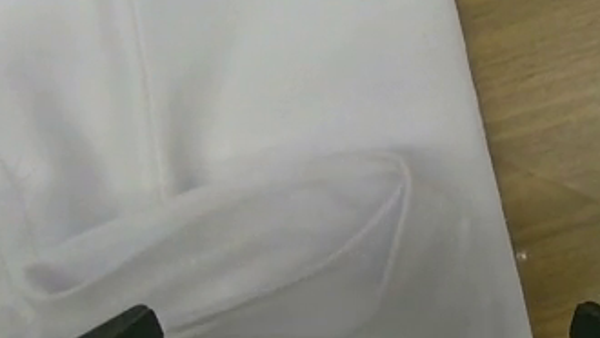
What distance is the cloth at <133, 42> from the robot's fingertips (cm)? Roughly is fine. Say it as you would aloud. twelve centimetres
